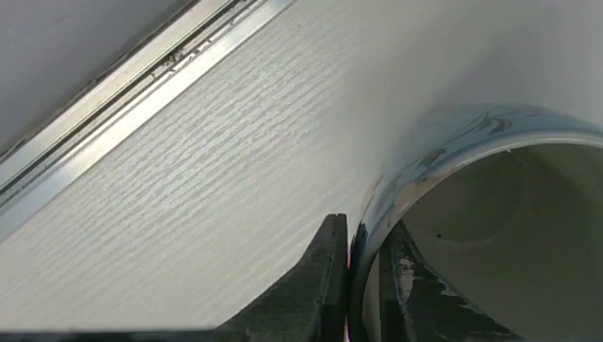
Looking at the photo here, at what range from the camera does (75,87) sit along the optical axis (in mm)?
238

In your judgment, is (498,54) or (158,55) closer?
(498,54)

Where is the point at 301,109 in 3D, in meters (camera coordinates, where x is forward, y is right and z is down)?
(0.217, 0.001, -0.023)

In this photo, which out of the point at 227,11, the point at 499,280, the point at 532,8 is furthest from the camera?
the point at 227,11

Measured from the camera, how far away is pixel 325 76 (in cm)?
21.3

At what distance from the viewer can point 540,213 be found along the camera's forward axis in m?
0.172

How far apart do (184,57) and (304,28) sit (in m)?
0.051

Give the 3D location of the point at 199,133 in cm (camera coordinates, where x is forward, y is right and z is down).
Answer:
(22.3, -3.8, -1.5)

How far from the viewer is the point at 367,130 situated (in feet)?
0.707

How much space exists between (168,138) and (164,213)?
30mm

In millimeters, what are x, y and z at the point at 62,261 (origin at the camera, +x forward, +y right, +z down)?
(241, -94, 36)

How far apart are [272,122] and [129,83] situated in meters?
0.061

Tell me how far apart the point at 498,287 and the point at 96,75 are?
17.3cm

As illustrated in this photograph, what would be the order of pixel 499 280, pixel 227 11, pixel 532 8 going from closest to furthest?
1. pixel 499 280
2. pixel 532 8
3. pixel 227 11

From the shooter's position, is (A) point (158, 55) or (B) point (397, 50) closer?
(B) point (397, 50)

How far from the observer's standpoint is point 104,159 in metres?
0.231

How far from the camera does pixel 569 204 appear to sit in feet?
0.516

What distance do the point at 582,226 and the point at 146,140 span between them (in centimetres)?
15.9

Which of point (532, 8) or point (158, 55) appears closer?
point (532, 8)

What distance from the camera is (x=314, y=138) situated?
0.717ft

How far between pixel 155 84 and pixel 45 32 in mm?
45

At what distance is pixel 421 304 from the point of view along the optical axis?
86mm

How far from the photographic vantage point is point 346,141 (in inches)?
8.56
